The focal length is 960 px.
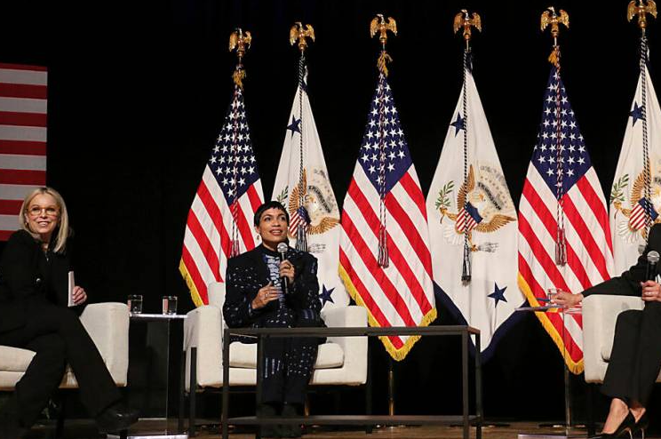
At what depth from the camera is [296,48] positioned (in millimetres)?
5851

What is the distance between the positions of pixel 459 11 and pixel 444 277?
160 centimetres

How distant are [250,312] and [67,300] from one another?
763 mm

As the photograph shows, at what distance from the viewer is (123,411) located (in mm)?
3733

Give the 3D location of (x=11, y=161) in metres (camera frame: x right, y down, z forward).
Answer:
(-1.82, -0.33, 5.55)

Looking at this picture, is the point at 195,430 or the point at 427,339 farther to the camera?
the point at 427,339

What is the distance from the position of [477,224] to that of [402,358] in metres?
0.82

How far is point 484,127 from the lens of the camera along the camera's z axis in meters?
5.28

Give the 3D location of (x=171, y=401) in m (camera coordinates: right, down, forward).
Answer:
(-0.93, 1.06, 5.67)

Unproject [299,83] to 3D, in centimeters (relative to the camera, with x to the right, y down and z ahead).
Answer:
(-17, -77, 551)

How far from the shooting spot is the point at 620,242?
494cm

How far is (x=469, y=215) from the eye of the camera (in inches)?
202

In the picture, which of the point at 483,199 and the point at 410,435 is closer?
the point at 410,435

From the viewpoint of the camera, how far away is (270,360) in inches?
159

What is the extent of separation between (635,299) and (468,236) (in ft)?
3.90

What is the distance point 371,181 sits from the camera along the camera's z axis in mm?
5358

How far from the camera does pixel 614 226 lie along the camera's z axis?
498 centimetres

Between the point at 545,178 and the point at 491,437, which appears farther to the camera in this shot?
the point at 545,178

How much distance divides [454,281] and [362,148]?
0.92 metres

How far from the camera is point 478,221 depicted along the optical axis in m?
5.13

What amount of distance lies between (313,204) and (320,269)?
36 centimetres
